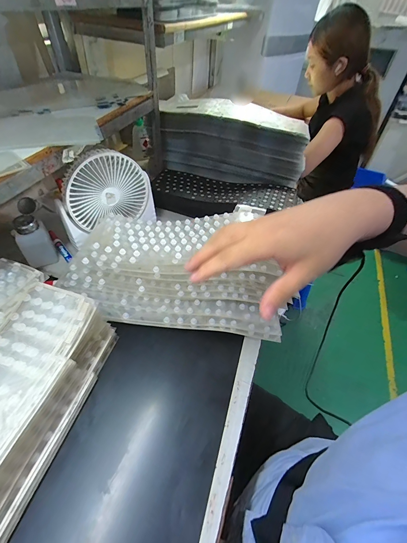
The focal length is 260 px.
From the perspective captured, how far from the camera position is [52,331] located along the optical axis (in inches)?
13.83

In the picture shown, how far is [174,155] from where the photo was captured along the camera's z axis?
0.790 meters

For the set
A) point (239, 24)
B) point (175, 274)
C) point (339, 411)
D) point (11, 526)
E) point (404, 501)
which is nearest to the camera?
point (404, 501)

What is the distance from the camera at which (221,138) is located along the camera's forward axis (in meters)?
0.725

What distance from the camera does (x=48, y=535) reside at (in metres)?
0.287

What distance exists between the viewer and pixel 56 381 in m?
0.320

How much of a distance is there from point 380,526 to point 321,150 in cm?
114.3

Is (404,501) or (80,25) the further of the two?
(80,25)

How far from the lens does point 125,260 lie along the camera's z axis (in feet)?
1.482

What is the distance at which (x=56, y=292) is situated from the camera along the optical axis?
0.374m

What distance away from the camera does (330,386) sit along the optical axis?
4.199ft

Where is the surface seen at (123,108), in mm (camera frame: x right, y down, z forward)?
(-156, -316, 511)

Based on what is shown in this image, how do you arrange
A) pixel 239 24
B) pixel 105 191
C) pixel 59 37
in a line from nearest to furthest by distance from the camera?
pixel 105 191 < pixel 59 37 < pixel 239 24

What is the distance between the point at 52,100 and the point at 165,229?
1.571ft

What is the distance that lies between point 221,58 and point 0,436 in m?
1.888

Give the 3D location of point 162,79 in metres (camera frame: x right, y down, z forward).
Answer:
(-0.186, -0.863, 1.184)

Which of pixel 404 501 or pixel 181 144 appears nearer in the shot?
pixel 404 501

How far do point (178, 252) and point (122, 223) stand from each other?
133mm

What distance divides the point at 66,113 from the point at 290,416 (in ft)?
2.508

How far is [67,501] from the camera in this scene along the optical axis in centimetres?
30.5

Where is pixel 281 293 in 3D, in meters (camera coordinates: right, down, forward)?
(0.070, 0.020, 0.239)

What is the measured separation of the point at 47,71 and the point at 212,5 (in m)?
0.531

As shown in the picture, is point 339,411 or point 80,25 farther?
point 339,411
